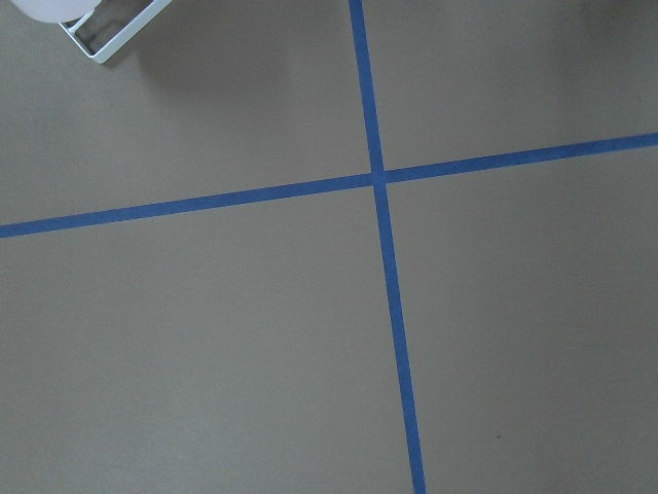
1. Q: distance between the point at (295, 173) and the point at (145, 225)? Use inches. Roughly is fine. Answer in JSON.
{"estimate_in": 5}
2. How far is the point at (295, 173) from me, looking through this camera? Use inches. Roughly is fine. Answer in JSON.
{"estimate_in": 15}
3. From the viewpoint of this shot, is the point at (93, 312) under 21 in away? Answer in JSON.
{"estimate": true}
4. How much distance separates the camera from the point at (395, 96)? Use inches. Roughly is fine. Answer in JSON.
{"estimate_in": 15}
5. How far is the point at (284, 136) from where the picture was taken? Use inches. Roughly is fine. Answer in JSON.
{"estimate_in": 15}
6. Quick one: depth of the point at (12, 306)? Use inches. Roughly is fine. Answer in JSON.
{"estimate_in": 16}
